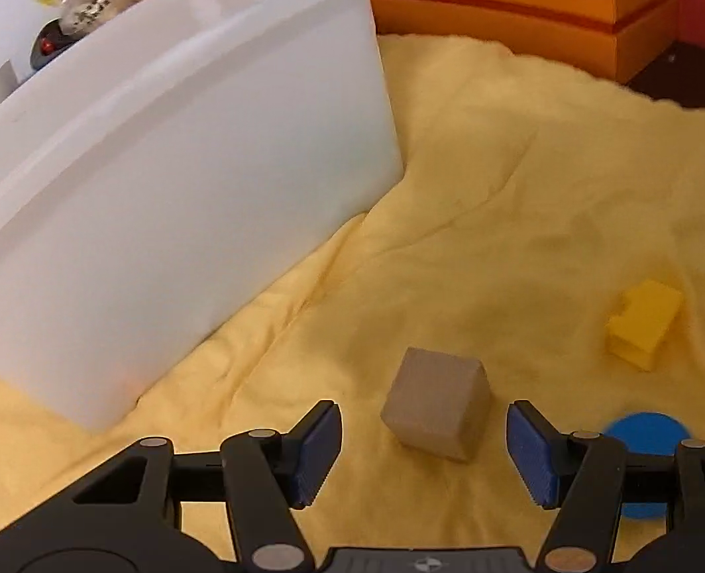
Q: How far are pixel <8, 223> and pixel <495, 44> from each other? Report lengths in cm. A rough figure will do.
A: It comes to 33 centimetres.
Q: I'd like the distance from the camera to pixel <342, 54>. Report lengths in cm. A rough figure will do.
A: I'd say 21 centimetres.
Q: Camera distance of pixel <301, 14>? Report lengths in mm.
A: 180 millimetres or so.
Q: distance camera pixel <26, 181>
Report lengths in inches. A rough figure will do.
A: I'd say 6 inches.
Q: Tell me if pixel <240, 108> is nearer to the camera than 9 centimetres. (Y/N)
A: N.
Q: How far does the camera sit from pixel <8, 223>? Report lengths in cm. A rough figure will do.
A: 15 centimetres from the camera.
